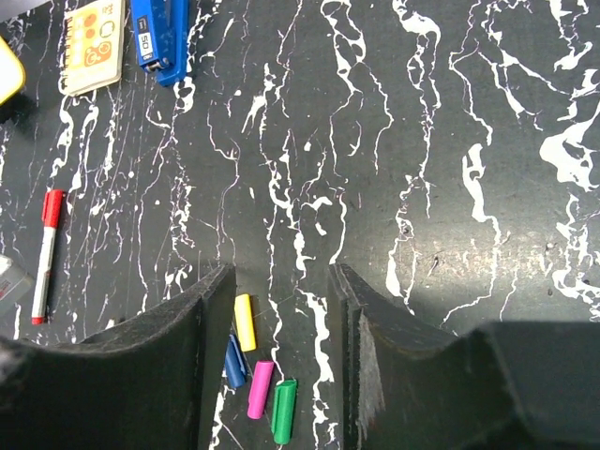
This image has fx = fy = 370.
[request] Does the end effector have to travel left to line up with the red cap at [51, 213]?
A: No
B: Yes
[reply] B
[request] gripper has to go right for the yellow cap at [245, 323]?
A: Yes
B: No
[reply] B
[request] I'm aiming for the blue cap at [234, 361]: left or right from here?
A: right
B: left
[reply] B
[request] How far to go forward till I'm level with the blue cap at [234, 361]?
A: 7.4 cm
B: 3.8 cm
C: 2.0 cm
[reply] C
